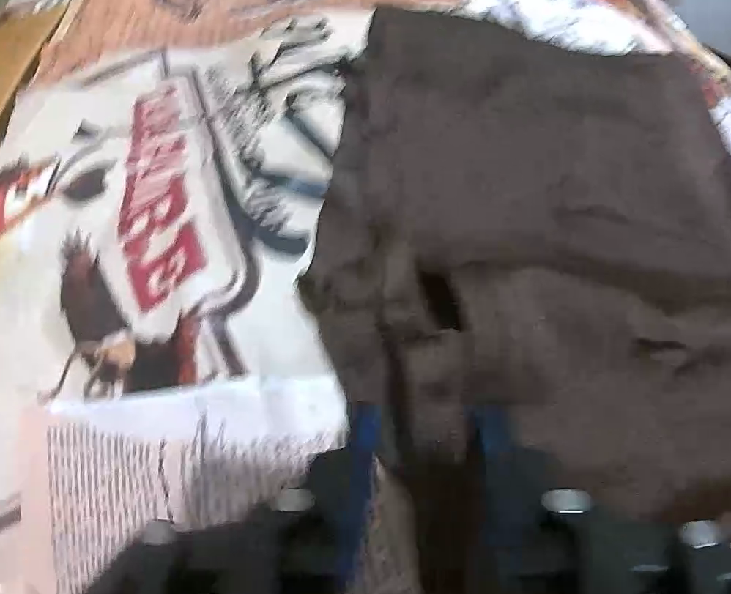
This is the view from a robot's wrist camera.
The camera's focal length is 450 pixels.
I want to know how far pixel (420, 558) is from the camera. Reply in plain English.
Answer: Around 12.0 cm.
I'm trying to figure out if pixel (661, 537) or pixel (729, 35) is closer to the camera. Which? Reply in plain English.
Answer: Pixel (661, 537), by the look of it.
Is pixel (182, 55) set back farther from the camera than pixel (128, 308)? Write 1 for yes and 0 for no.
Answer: 1
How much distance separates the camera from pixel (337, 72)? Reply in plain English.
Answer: Somewhere near 25.8 cm.
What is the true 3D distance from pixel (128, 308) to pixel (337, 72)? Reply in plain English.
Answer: Roughly 18.6 cm.
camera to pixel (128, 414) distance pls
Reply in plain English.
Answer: I'd estimate 15.9 cm.
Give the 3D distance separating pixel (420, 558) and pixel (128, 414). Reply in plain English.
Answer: Close to 12.3 cm.
